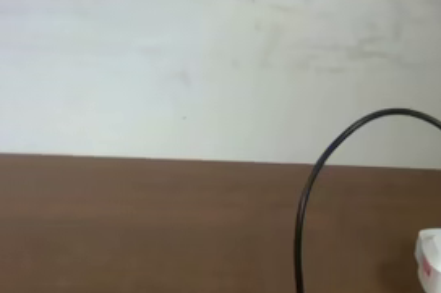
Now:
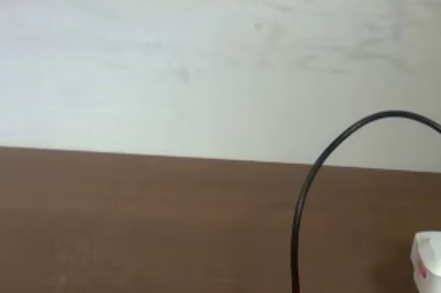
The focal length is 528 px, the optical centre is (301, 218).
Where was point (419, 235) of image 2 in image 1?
[422, 233]
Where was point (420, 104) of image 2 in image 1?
[421, 101]
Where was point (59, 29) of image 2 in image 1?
[59, 36]
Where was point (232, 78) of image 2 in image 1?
[233, 80]
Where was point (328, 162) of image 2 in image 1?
[329, 162]
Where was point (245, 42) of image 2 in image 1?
[245, 44]
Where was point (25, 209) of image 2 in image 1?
[29, 215]
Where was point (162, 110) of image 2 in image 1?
[164, 114]
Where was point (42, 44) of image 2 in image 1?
[44, 51]
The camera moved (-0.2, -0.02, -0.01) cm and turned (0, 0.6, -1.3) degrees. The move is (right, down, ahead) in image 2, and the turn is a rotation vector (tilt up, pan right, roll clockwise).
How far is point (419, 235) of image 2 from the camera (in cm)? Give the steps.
Match in image 1: (422, 233)
Lens distortion: small
Without the rotation = (422, 233) rotated by (0, -0.6, 1.3) degrees = (416, 236)
Disparity in x = 416 - 419 = -3 px, too small to triangulate
Depth: about 42.0 cm
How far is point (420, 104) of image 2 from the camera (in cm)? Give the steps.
Match in image 1: (421, 101)
Lens distortion: small
Without the rotation = (421, 101) rotated by (0, -0.6, 1.3) degrees = (418, 104)
Disparity in x = 418 - 420 = -2 px, too small to triangulate
Depth: about 60.4 cm
